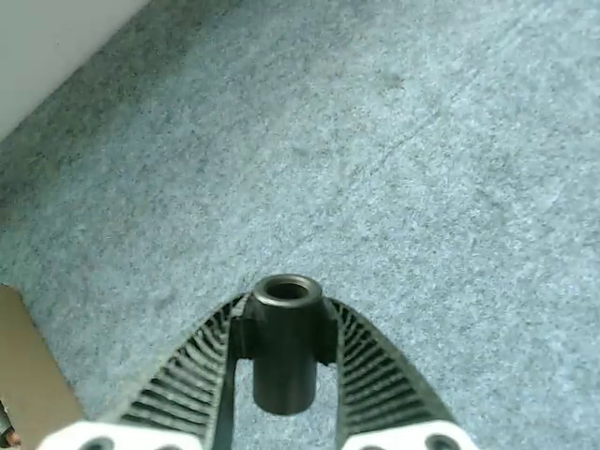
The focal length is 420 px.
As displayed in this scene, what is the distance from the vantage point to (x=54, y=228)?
0.321m

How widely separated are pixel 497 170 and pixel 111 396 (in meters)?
0.253

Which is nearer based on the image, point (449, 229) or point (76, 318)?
point (449, 229)

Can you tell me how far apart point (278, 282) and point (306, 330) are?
0.055 feet

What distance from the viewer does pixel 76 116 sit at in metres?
0.368

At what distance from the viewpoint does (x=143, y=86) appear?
355 mm

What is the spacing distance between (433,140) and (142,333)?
20.9 centimetres

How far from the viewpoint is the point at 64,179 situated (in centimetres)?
34.0

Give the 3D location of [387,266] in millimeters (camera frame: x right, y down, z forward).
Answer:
(41, 22, 226)

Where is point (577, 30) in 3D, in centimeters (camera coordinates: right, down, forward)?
(15.6, -11.4, 24.6)

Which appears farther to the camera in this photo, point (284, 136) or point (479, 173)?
point (284, 136)

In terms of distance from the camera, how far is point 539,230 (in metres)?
0.209

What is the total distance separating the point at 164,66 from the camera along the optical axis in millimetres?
357

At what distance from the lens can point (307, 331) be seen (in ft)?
0.364

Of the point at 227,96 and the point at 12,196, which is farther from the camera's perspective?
the point at 12,196

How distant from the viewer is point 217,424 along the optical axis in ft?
0.262

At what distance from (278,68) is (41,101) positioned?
24.3 centimetres
